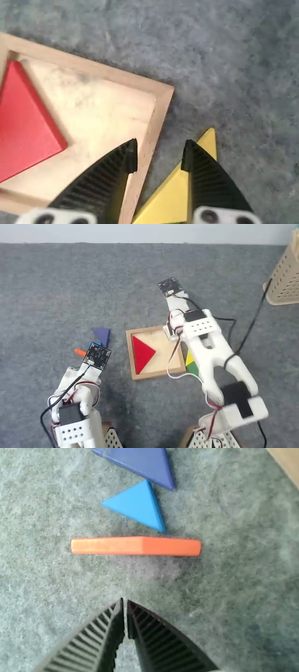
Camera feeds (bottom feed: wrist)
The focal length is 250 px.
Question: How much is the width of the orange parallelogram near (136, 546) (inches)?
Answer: I'd say 0.4 inches.

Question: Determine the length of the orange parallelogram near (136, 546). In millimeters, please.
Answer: 84 millimeters.

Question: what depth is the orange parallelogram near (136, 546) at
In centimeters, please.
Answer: Estimated at 13.7 centimeters.

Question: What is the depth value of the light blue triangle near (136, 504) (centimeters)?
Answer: It's about 16.6 centimeters away.

